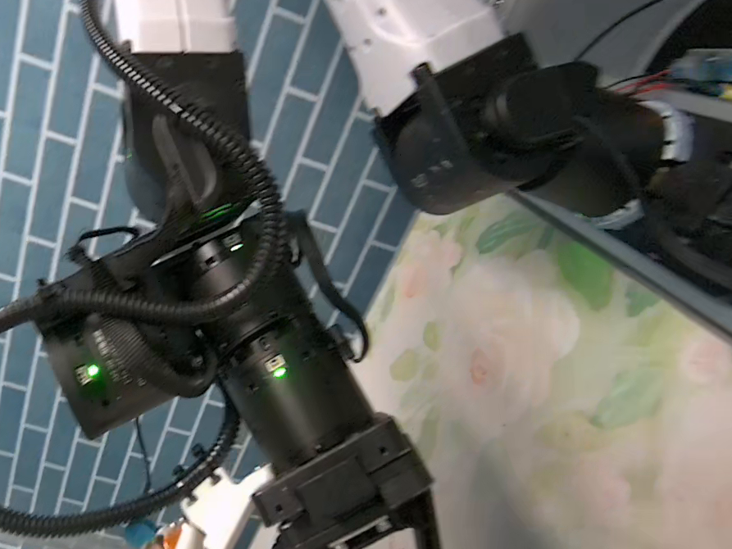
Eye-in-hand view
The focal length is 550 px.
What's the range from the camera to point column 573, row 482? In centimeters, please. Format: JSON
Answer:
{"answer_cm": 36.9}
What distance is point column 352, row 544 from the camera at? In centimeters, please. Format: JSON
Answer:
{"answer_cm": 23.7}
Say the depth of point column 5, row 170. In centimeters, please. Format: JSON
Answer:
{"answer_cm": 53.6}
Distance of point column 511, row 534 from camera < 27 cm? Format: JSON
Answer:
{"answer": false}
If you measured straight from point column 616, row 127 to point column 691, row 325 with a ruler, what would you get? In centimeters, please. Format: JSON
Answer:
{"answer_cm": 10.2}
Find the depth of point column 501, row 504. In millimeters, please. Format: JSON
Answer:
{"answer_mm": 409}
